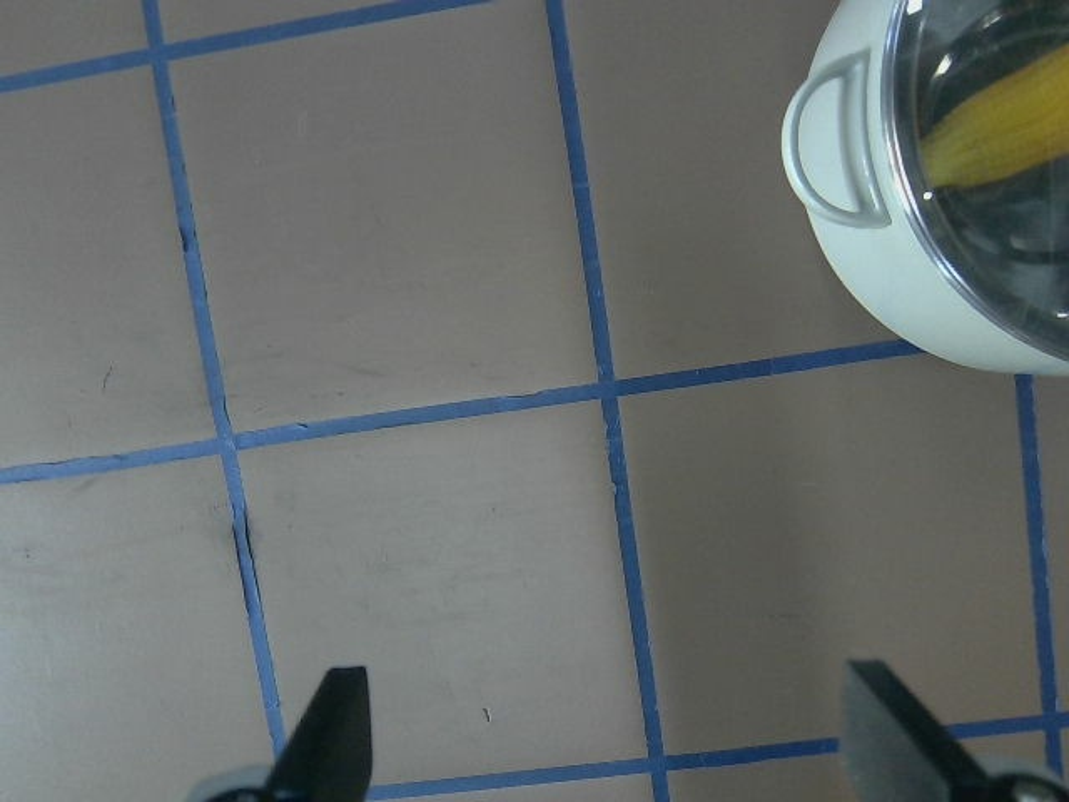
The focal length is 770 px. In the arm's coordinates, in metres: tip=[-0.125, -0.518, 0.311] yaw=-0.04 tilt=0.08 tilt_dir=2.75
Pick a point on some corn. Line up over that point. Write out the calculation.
Corn: pixel (1011, 126)
Where the gripper would land: (597, 458)
Gap right in the image ≈ 0.189 m
Gap up in the image ≈ 0.168 m
Image right, in the arm's axes = (cos(yaw), sin(yaw)) = (cos(-0.04), sin(-0.04)) = (0.999, -0.040)
Image up, in the arm's axes = (-sin(yaw), cos(yaw)) = (0.040, 0.999)
Move = gap right * image right + gap up * image up = 0.189 * (0.999, -0.040) + 0.168 * (0.040, 0.999) = (0.196, 0.160) m
New position = tip + move = (-0.125, -0.518) + (0.196, 0.160) = (0.071, -0.358) m
Distance to move = sqrt(0.196^2 + 0.160^2) = 0.253 m
Lined up before moving (within 0.02 m)? 0.253 >= 0.02, so no
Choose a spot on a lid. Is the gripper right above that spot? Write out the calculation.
Lid: pixel (974, 67)
Where the gripper would land: (597, 458)
Gap right in the image ≈ 0.186 m
Gap up in the image ≈ 0.205 m
Image right, in the arm's axes = (cos(yaw), sin(yaw)) = (cos(-0.04), sin(-0.04)) = (0.999, -0.040)
Image up, in the arm's axes = (-sin(yaw), cos(yaw)) = (0.040, 0.999)
Move = gap right * image right + gap up * image up = 0.186 * (0.999, -0.040) + 0.205 * (0.040, 0.999) = (0.194, 0.197) m
New position = tip + move = (-0.125, -0.518) + (0.194, 0.197) = (0.069, -0.321) m
Distance to move = sqrt(0.194^2 + 0.197^2) = 0.276 m
Lined up (within 0.02 m)? 0.276 >= 0.02, so no
